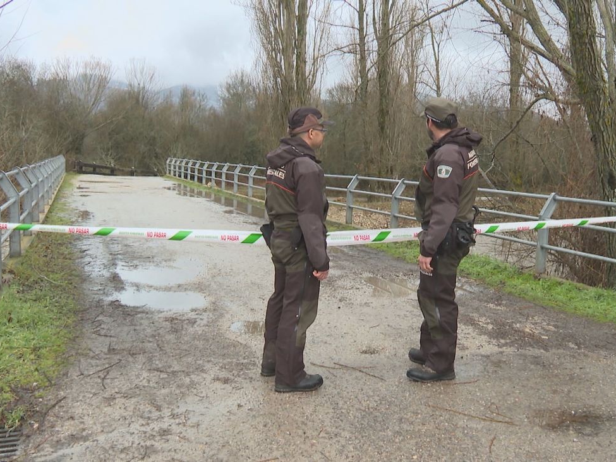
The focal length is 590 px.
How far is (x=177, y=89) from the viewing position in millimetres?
48990

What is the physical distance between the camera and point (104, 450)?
3.09 m

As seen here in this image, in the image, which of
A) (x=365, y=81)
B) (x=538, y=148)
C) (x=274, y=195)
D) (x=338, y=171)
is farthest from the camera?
(x=338, y=171)

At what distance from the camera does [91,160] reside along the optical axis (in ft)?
140

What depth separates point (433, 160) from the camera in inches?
148

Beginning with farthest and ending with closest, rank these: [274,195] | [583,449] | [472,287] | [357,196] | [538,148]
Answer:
[357,196], [538,148], [472,287], [274,195], [583,449]

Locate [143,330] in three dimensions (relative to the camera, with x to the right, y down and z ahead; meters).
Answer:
(-1.38, 0.83, 5.07)

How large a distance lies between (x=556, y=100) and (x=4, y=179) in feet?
26.3

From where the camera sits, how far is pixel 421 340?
4283 mm

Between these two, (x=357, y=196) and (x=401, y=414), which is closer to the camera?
(x=401, y=414)

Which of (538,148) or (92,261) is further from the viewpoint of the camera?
(538,148)

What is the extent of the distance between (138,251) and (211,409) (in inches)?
220

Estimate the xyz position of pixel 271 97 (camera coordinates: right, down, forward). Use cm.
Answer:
(-132, -486, 2171)

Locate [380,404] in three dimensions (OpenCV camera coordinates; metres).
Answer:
(0.44, 1.07, 3.62)

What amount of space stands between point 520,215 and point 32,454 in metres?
5.69

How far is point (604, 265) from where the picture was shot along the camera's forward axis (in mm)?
7420

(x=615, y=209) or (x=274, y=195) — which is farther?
(x=615, y=209)

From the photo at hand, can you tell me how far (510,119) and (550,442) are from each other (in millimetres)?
12391

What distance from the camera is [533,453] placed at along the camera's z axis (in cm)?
302

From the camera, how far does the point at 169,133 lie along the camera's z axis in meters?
43.1

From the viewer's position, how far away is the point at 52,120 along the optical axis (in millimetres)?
41034

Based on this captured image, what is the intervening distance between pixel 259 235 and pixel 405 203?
48.0ft

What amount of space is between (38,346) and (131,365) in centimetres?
77
